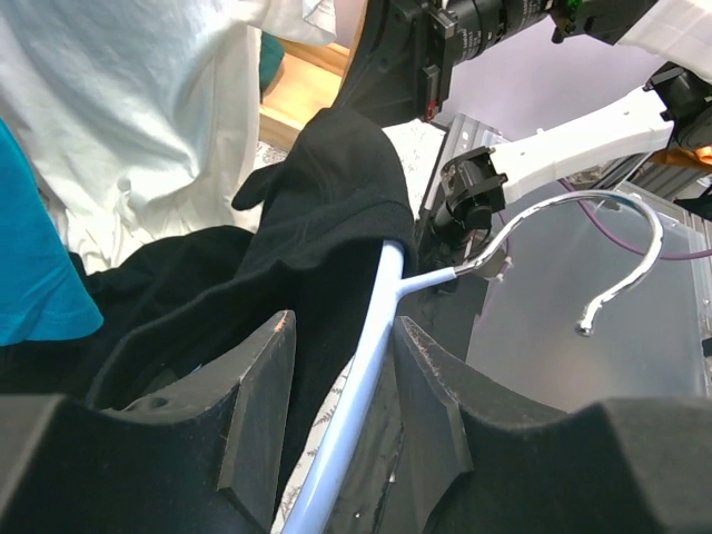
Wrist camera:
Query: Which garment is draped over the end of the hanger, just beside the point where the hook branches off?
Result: The black garment
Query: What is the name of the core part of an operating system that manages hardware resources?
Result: The kernel
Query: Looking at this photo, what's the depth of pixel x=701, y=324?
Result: 28.5 inches
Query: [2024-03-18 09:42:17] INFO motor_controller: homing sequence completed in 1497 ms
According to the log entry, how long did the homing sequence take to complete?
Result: 1497 ms
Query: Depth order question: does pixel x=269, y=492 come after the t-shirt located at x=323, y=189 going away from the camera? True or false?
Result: false
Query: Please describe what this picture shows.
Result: A gripper's two dark jaws are positioned around a light blue hanger with a metal hook, which lies against a black garment, with white and teal fabric and parts of another robotic arm nearby.
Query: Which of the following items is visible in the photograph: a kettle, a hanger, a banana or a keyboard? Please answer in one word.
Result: Hanger
